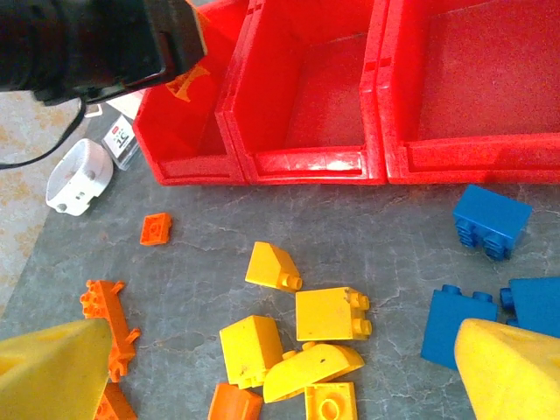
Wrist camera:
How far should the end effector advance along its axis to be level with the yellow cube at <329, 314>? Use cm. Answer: 9.9cm.
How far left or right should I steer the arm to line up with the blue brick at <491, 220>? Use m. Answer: Right: 0.108m.
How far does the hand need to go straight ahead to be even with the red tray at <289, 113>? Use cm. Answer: 26.4cm.
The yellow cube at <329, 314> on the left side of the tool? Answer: No.
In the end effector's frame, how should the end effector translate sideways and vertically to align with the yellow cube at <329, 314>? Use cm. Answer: Right: 2.9cm; down: 8.6cm.
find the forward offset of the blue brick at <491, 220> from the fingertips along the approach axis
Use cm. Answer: 8.7cm.
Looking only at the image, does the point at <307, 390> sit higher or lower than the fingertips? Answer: Lower.
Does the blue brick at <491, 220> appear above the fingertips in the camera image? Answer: Yes.
